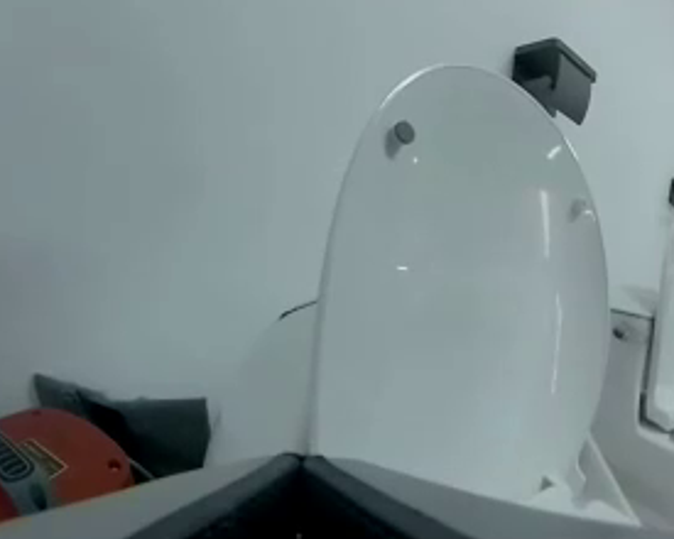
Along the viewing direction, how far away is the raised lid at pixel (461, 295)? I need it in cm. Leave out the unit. 27
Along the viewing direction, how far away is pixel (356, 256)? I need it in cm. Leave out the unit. 20
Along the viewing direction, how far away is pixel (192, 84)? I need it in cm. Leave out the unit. 46
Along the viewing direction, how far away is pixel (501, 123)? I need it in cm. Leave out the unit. 29
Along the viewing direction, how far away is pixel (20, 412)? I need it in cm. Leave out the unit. 29
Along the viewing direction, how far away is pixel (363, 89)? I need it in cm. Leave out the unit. 57
